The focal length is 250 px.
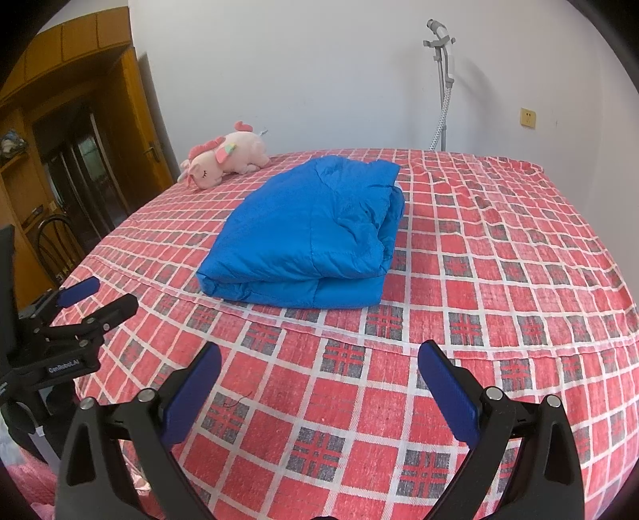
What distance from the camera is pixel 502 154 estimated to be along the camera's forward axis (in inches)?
33.94

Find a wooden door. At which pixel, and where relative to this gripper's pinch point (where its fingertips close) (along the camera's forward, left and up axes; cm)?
(136, 132), offset (113.2, 141.7, 111.5)

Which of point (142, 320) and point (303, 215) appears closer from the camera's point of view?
point (303, 215)

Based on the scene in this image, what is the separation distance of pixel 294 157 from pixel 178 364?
2.473ft

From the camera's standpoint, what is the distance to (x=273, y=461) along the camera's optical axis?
168mm

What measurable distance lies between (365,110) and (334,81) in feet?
0.702

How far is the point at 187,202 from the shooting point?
65.9 cm

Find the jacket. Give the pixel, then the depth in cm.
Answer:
(312,232), 25.3 cm

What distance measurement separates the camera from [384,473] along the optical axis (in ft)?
0.485

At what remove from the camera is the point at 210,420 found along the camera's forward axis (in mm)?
202

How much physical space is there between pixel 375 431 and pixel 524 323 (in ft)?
0.744

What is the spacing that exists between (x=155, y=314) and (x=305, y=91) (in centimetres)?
121.4

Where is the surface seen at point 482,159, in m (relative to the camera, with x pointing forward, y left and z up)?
(0.624, -0.543, 0.377)

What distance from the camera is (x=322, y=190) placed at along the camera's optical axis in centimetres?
30.4

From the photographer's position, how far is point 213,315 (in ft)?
1.013

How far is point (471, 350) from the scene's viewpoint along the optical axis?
21.8 cm

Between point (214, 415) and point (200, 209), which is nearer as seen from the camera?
point (214, 415)

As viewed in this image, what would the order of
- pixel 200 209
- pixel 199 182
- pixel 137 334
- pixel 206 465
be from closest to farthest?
pixel 206 465, pixel 137 334, pixel 200 209, pixel 199 182

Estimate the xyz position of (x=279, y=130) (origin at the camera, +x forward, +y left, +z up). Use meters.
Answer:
(1.203, 0.227, 0.799)
